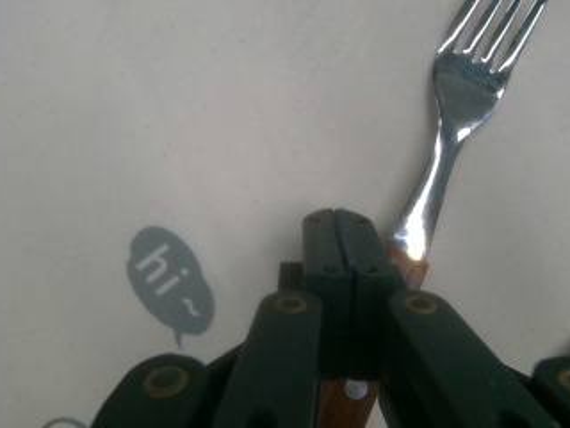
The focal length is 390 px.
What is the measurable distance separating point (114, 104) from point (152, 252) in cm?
4.2

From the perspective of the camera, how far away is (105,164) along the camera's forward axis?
10.7cm

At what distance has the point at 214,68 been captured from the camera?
0.11 metres

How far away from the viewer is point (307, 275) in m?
0.07

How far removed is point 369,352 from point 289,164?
0.185 ft

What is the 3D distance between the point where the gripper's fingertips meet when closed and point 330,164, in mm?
23

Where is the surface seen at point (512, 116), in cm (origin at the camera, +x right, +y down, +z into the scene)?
(7.1, -3.0, 11.8)

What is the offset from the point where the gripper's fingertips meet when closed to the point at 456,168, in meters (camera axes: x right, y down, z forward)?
(0.039, -0.022, 0.003)

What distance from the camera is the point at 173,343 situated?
10.5 centimetres

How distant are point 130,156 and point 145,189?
0.01m

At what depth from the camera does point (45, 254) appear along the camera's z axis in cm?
10.5

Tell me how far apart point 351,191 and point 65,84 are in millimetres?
85

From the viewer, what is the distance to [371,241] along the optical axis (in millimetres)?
84

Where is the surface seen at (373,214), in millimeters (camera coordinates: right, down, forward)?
(26, 0, 112)

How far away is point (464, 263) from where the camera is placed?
11.3 cm

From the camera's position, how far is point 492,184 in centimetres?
11.6

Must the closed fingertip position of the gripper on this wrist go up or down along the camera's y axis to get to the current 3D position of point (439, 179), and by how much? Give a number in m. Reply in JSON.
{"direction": "up", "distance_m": 0.019}

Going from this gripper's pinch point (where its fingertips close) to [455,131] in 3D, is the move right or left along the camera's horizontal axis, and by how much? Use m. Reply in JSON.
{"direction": "right", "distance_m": 0.039}

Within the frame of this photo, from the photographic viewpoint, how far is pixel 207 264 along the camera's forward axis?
10.8 centimetres

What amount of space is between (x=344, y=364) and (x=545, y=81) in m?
0.11

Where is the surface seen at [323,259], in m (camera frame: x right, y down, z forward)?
(0.008, 0.009, 0.079)

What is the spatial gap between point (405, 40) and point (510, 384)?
0.10 m
